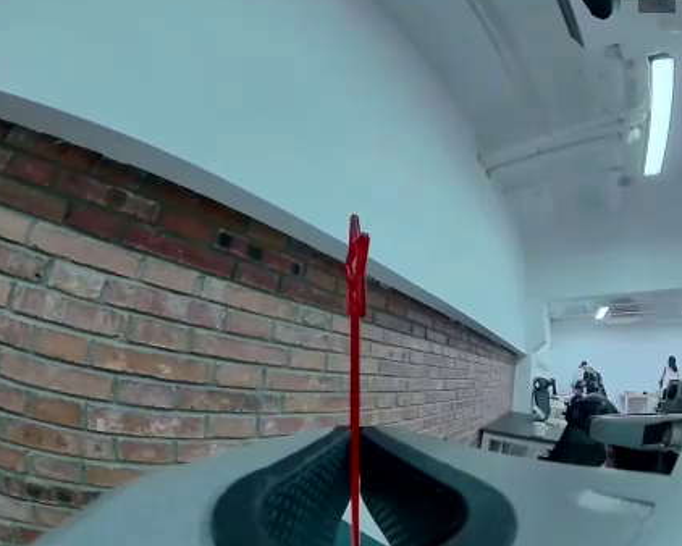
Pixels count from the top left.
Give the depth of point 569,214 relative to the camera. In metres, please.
Looks like 2.299 m.
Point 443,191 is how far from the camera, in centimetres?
The depth is 107.8 cm.
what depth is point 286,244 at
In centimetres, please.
It's about 63.1 cm away.
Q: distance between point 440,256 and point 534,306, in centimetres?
That's roughly 243.4 cm.
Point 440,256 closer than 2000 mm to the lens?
yes
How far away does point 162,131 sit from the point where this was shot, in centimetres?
It's 35.2 cm away.
